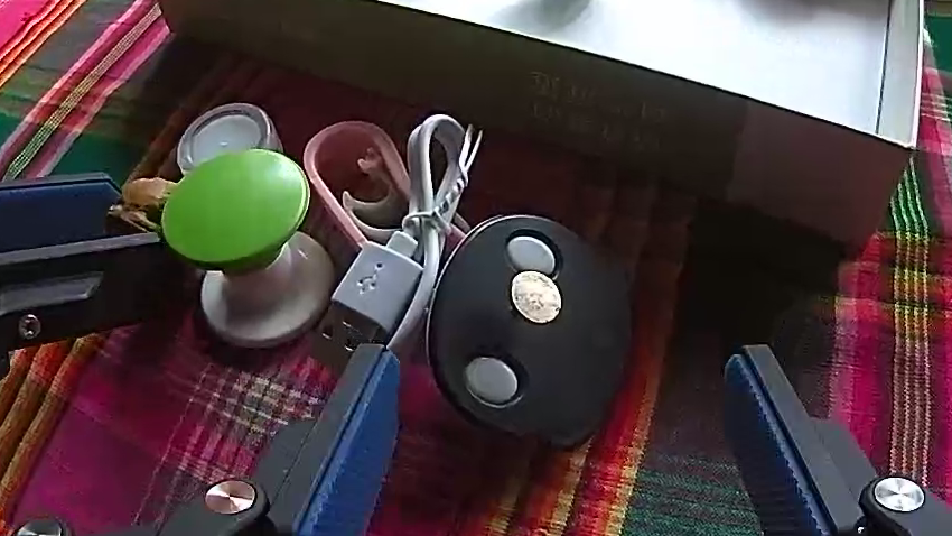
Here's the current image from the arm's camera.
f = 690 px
- the black key fob broader than 8 centimetres
Format: JSON
- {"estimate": false}
